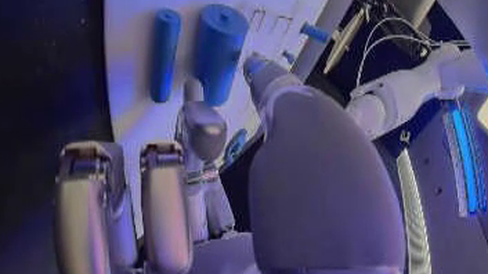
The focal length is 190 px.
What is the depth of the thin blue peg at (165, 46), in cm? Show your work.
Real span ≈ 5.0 cm
Edge pixels: (161, 101), (168, 10)
Apparent span = √((168 − 161)² + (101 − 10)²) = 91 px
Depth = focal length × real span / apparent span = 190 × 5.0 / 91 = 10.4 cm
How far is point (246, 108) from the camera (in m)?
0.327
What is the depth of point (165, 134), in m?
0.174
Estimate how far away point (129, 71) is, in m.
0.104
